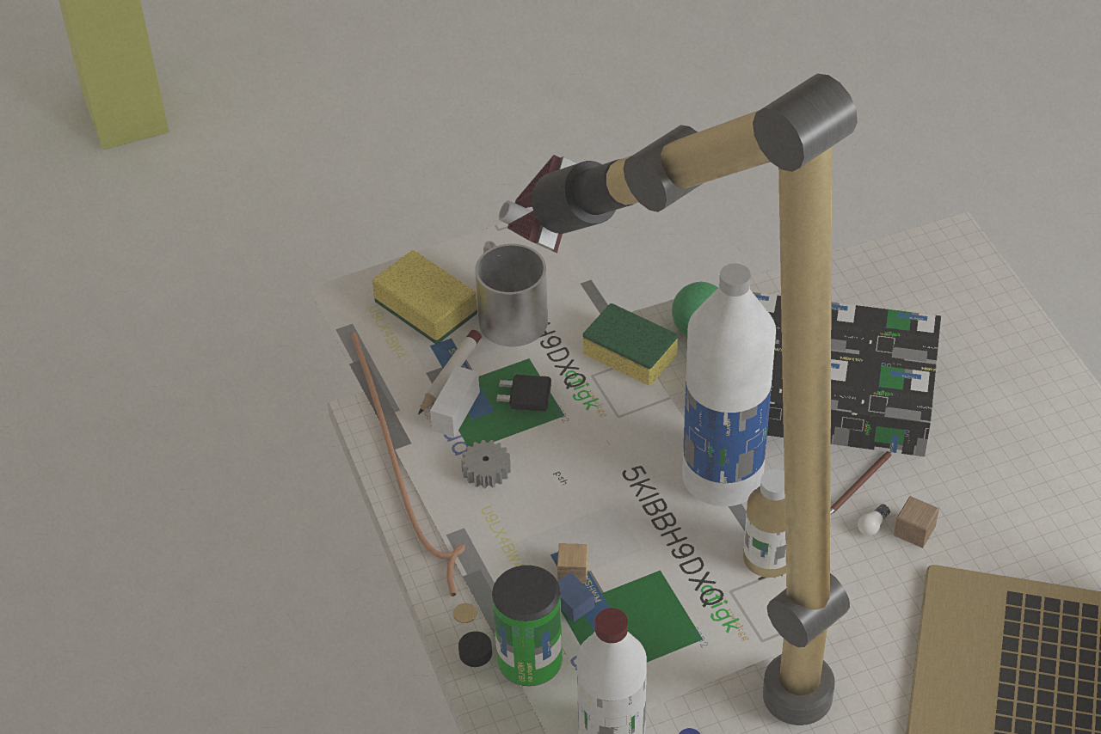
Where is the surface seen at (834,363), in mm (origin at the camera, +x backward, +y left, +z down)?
(-2237, -313, -3)

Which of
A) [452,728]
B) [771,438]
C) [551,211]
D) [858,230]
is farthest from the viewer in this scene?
[858,230]

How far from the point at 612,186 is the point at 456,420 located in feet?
1.833

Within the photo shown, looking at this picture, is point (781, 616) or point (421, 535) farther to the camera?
point (421, 535)

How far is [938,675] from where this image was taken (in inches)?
79.44

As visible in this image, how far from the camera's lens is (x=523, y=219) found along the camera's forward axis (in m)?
1.898

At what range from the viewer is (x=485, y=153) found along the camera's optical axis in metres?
3.763

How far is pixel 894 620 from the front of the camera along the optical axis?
2.077m

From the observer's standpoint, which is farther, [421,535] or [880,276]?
[880,276]

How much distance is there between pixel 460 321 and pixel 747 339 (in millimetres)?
467

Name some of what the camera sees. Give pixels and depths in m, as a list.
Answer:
- marker [450, 367]: 2.302 m

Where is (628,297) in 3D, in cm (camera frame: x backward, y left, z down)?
(-350.6, -13.5, -12.0)

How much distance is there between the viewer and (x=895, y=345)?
225.4 cm

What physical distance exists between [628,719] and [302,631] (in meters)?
1.235

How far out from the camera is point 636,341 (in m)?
2.294

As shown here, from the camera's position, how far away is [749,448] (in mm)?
2114

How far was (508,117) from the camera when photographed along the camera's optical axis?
150.76 inches

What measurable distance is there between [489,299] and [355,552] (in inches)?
37.97
